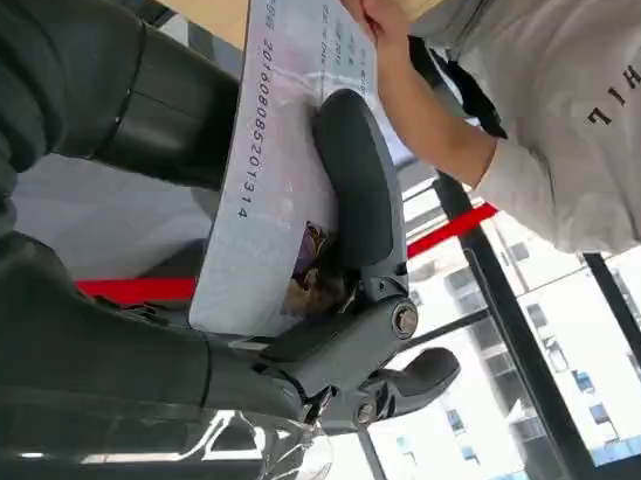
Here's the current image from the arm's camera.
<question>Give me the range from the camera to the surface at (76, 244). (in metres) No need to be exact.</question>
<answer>2.8</answer>
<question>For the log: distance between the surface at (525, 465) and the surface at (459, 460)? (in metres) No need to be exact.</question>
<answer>0.5</answer>
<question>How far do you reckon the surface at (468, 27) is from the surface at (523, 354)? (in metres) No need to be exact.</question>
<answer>2.8</answer>
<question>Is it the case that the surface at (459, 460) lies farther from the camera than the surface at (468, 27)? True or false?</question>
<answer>true</answer>
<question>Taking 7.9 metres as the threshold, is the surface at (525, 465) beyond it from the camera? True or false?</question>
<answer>false</answer>
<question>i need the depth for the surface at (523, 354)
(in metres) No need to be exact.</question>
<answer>3.2</answer>
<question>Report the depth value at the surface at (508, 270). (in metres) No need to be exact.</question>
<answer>3.4</answer>
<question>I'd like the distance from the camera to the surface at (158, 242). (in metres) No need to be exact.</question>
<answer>3.2</answer>
